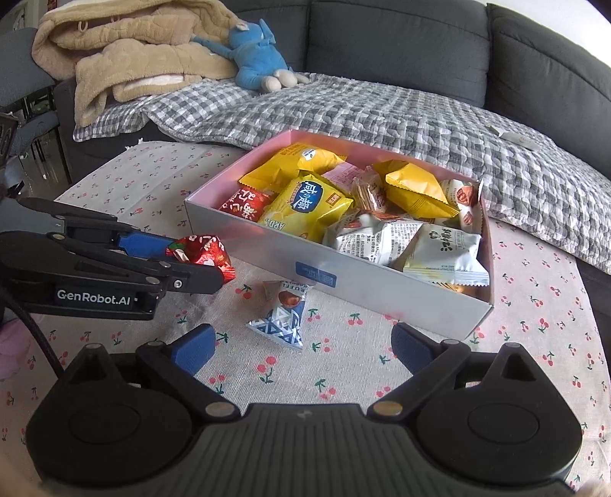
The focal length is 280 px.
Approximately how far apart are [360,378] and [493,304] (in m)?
0.100

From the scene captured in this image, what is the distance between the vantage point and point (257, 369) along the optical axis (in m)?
0.168

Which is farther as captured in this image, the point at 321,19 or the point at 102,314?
the point at 321,19

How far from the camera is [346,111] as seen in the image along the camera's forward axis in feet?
1.280

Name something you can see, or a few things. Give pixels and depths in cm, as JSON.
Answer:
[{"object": "small blue-and-white packet", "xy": [280, 319], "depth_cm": 17.5}, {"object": "beige blanket", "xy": [126, 50], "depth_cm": 50.4}, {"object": "box", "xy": [267, 249], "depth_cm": 21.3}]

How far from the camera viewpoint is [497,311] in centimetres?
20.4

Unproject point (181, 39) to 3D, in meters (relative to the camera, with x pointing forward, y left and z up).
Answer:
(0.618, 0.370, 0.673)

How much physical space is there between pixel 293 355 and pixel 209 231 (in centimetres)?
12.7

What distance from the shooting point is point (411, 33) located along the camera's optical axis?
0.576 metres

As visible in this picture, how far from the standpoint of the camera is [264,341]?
0.599 feet

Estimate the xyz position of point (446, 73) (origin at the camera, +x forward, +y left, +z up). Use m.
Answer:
(0.593, -0.400, 0.517)

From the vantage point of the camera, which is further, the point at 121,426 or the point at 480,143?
the point at 480,143

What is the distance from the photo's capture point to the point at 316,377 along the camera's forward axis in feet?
0.544

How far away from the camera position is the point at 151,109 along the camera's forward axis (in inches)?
17.97

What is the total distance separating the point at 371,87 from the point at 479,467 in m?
0.771

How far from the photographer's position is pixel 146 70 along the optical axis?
52.1 centimetres

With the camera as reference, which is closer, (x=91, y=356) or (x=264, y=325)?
(x=91, y=356)

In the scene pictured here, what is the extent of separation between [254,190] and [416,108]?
0.417 meters
